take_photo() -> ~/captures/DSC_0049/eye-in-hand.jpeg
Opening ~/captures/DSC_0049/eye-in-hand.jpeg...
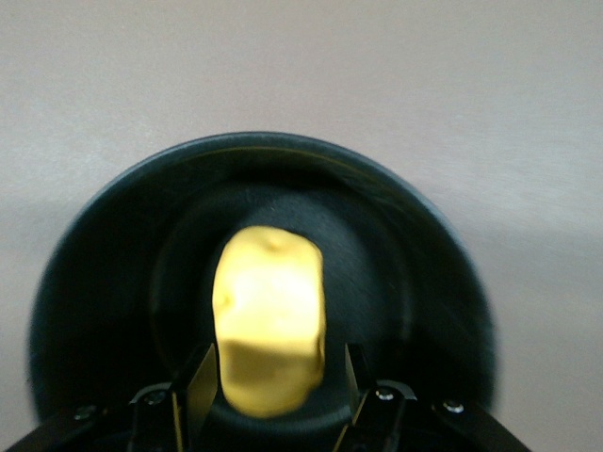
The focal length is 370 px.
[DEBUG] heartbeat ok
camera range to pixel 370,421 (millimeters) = 98
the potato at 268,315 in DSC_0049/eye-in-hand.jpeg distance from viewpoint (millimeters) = 167
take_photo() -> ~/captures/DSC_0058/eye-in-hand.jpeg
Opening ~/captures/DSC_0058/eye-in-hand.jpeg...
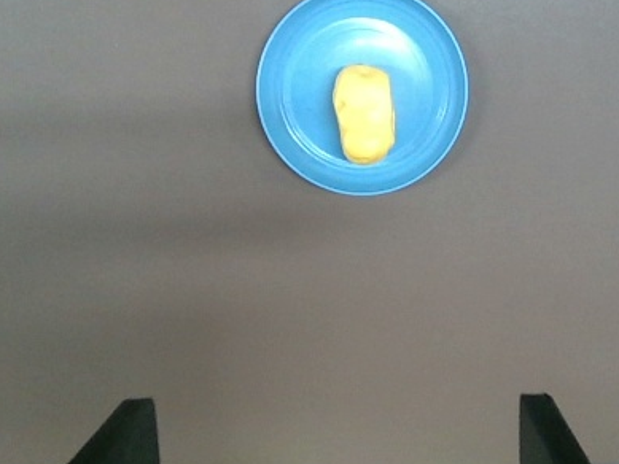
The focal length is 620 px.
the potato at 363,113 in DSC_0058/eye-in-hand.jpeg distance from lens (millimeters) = 539
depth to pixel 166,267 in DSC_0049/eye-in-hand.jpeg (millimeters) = 214
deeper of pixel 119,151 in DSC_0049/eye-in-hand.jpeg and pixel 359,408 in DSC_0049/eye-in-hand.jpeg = pixel 119,151 in DSC_0049/eye-in-hand.jpeg
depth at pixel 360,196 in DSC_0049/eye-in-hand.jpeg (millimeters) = 203
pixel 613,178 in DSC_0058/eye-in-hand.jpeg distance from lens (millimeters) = 586
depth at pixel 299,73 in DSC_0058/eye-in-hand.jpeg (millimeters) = 578
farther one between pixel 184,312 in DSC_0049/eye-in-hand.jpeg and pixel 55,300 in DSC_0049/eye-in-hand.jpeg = pixel 184,312 in DSC_0049/eye-in-hand.jpeg
